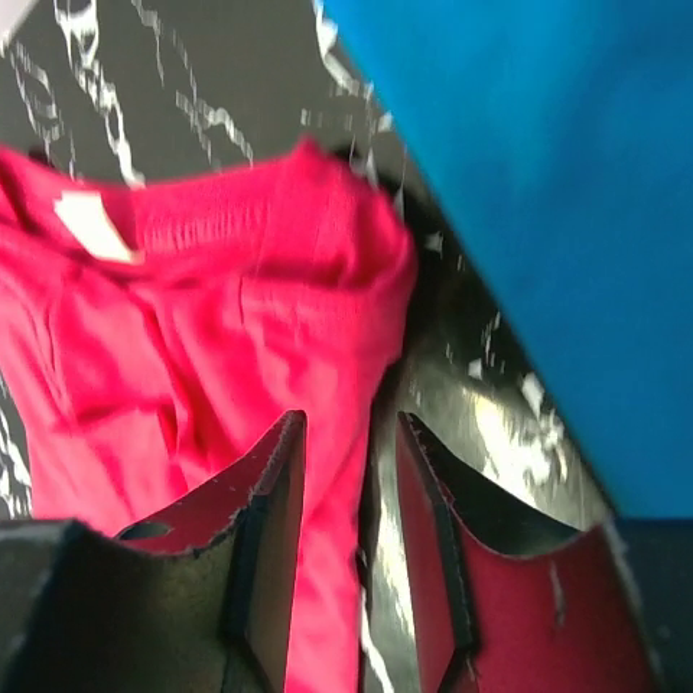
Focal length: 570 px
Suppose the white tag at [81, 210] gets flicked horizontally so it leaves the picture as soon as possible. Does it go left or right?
left
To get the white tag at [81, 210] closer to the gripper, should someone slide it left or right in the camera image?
right
